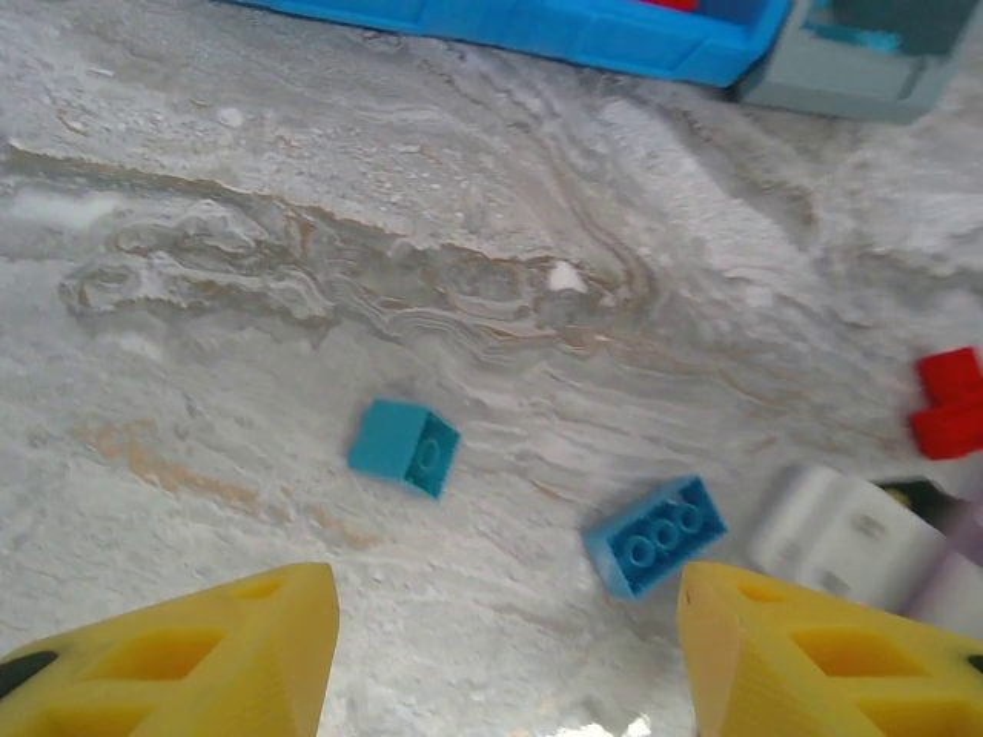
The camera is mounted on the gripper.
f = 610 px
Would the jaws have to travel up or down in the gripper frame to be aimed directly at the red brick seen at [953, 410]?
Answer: down
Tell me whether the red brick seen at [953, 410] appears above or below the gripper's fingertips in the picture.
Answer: above
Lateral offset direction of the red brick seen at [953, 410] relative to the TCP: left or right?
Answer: right
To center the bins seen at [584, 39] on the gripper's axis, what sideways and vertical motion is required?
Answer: right 4.0 cm, up 9.3 cm
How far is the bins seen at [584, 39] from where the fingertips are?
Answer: 31.0 cm
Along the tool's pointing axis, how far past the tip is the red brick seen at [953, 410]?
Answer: 25.9 cm
